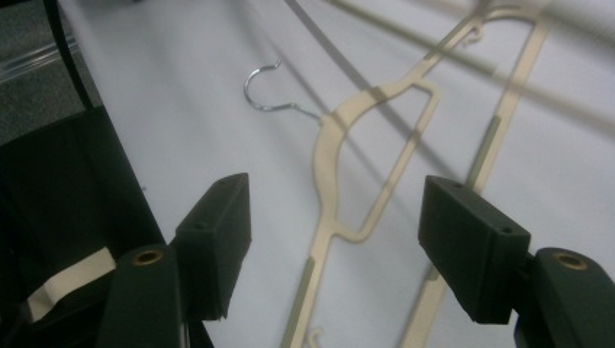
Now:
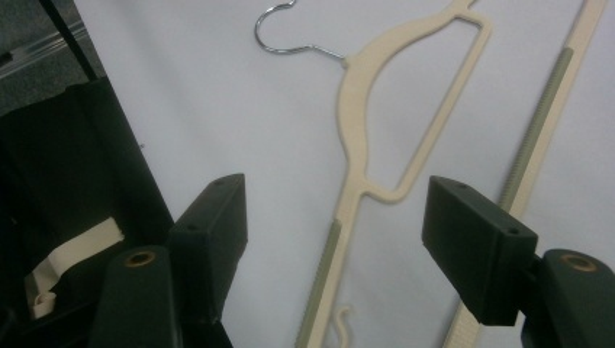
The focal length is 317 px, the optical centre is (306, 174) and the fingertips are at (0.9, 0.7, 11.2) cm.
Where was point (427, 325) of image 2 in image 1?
[382, 344]
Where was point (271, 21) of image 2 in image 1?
[258, 80]
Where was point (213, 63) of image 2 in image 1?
[207, 115]
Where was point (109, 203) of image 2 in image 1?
[104, 235]
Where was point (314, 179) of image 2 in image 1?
[292, 221]
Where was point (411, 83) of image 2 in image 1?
[374, 140]
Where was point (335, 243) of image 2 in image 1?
[309, 276]
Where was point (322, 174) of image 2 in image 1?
[299, 218]
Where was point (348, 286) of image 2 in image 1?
[320, 312]
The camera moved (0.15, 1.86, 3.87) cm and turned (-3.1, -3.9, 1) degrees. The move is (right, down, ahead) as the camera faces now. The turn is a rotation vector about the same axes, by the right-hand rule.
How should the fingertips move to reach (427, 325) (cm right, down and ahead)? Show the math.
Same point in image 1: (382, 344)
Lens distortion: small
With the camera's turn undone = (382, 344) rotated by (3.1, 3.9, -1) degrees = (406, 324)
Parallax in x = 406 - 427 = -21 px
Pixels from centre = 406 - 306 = 100 px
Depth = (focal length * move right - pixels from centre * move ahead) / parallax = (317 * 0.15 - 100 * 3.87) / (-21) = (47.55 - 387) / (-21) = -339.45 / (-21) = 16.2 cm
Right of the camera = (x - centre x) * depth / focal length = (427 - 306) * 16.2 / 317 = 6.2 cm
Down from the camera = (y - centre y) * depth / focal length = (325 - 174) * 16.2 / 317 = 7.7 cm
Offset = (right, down, depth) - fingertips = (6.2, 7.7, 16.2) - (0.9, 0.7, 11.2) = (5.3, 7.0, 5.0) cm
Between the fingers? no
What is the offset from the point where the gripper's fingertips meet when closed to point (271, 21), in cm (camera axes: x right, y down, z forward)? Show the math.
Same point in image 1: (258, 80)
Lens distortion: small
With the camera's turn undone = (258, 80) rotated by (3.1, 3.9, -1) degrees = (277, 63)
Parallax in y = 63 - 21 = 42 px
Pixels from centre = 63 - 174 = -111 px
Depth = (focal length * move down - pixels from centre * move ahead) / parallax = (317 * 1.86 - (-111) * 3.87) / 42 = (589.62 - (-429.57)) / 42 = 1019.19 / 42 = 24.3 cm
Right of the camera = (x - centre x) * depth / focal length = (271 - 306) * 24.3 / 317 = -2.7 cm
Down from the camera = (y - centre y) * depth / focal length = (21 - 174) * 24.3 / 317 = -11.7 cm
Offset = (right, down, depth) - fingertips = (-2.7, -11.7, 24.3) - (0.9, 0.7, 11.2) = (-3.6, -12.4, 13.1) cm
Between the fingers? no
